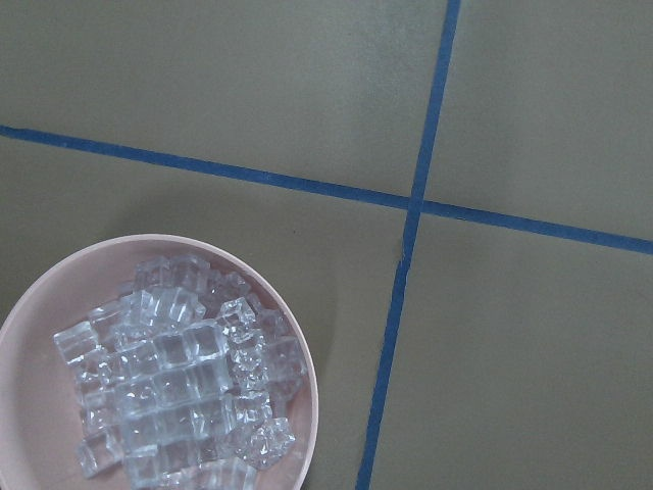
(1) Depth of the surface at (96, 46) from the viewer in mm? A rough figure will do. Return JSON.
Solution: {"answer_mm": 393}
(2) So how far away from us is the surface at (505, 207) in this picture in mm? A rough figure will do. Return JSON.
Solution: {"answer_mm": 366}
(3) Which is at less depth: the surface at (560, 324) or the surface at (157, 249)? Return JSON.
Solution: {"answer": "surface at (157, 249)"}
